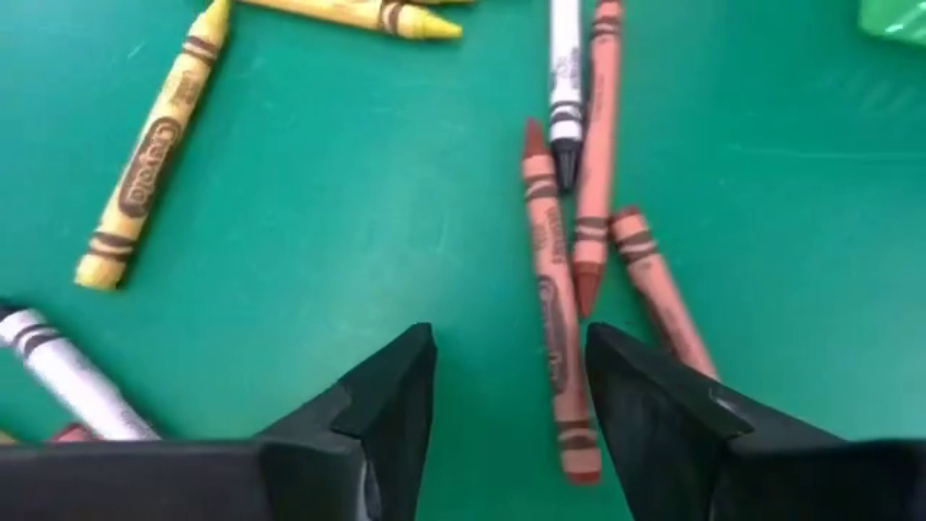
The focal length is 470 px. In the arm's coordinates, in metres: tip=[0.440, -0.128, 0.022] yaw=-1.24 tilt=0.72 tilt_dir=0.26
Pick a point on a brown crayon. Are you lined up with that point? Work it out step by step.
Brown crayon: pixel (580, 455)
Spot straight below the gripper: (507, 351)
Gap right in the image ≈ 0.016 m
Gap up in the image ≈ -0.024 m
Image right, in the arm's axes = (cos(yaw), sin(yaw)) = (cos(-1.24), sin(-1.24)) = (0.325, -0.946)
Image up, in the arm's axes = (-sin(yaw), cos(yaw)) = (0.946, 0.325)
Move = gap right · image right + gap up · image up = 0.016 · (0.325, -0.946) + (-0.024) · (0.946, 0.325) = (-0.018, -0.023) m
Target = tip + move = (0.440, -0.128) + (-0.018, -0.023) = (0.422, -0.151) m
Length of the move = √((-0.018)² + (-0.023)²) = 0.029 m
Lined up (within 0.02 m)? 0.029 ≥ 0.02, so no
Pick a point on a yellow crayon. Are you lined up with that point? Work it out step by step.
Yellow crayon: pixel (113, 240)
Spot straight below the gripper: (507, 351)
Gap right in the image ≈ -0.100 m
Gap up in the image ≈ 0.026 m
Image right, in the arm's axes = (cos(yaw), sin(yaw)) = (cos(-1.24), sin(-1.24)) = (0.325, -0.946)
Image up, in the arm's axes = (-sin(yaw), cos(yaw)) = (0.946, 0.325)
Move = gap right · image right + gap up · image up = -0.100 · (0.325, -0.946) + 0.026 · (0.946, 0.325) = (-0.008, 0.103) m
Target = tip + move = (0.440, -0.128) + (-0.008, 0.103) = (0.432, -0.025) m
Length of the move = √((-0.008)² + 0.103²) = 0.103 m
Lined up (within 0.02 m)? 0.103 ≥ 0.02, so no
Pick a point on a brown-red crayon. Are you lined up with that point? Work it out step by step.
Brown-red crayon: pixel (647, 268)
Spot straight below the gripper: (507, 351)
Gap right in the image ≈ 0.034 m
Gap up in the image ≈ 0.018 m
Image right, in the arm's axes = (cos(yaw), sin(yaw)) = (cos(-1.24), sin(-1.24)) = (0.325, -0.946)
Image up, in the arm's axes = (-sin(yaw), cos(yaw)) = (0.946, 0.325)
Move = gap right · image right + gap up · image up = 0.034 · (0.325, -0.946) + 0.018 · (0.946, 0.325) = (0.028, -0.026) m
Target = tip + move = (0.440, -0.128) + (0.028, -0.026) = (0.468, -0.154) m
Length of the move = √(0.028² + (-0.026)²) = 0.038 m
Lined up (within 0.02 m)? 0.038 ≥ 0.02, so no
